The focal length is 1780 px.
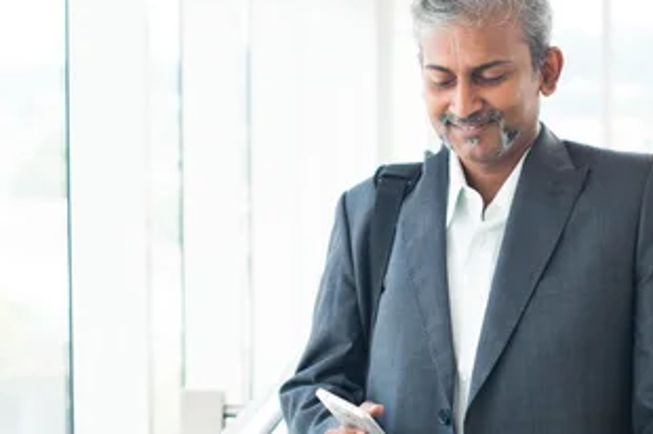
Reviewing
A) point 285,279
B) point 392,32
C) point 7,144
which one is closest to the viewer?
point 7,144

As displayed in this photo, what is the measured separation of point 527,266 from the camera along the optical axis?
2.29 m

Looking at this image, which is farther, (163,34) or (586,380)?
(163,34)

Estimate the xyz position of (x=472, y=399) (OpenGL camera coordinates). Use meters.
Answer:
(0.19, -0.23, -2.28)

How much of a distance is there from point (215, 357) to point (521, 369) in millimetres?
3486

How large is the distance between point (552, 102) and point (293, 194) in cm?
448

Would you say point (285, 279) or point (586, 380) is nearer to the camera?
point (586, 380)

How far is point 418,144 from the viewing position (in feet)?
29.8

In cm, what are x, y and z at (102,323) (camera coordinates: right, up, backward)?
(-54, -26, -433)

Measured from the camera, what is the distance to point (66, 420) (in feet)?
14.8

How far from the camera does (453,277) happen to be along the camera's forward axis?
239cm

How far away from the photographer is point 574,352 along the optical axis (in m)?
2.26

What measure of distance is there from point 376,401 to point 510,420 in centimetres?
20

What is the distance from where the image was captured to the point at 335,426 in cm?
232

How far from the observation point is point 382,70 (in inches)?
359

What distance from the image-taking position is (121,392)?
437 centimetres

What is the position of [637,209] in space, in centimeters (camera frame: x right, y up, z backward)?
(40, 1, -228)

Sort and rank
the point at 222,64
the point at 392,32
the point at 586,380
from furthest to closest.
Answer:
the point at 392,32
the point at 222,64
the point at 586,380

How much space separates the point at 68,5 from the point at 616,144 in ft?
24.2

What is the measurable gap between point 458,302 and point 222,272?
3.21 meters

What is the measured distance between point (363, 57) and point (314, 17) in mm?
893

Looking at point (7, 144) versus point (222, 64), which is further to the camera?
point (222, 64)

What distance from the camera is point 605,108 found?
11.2m
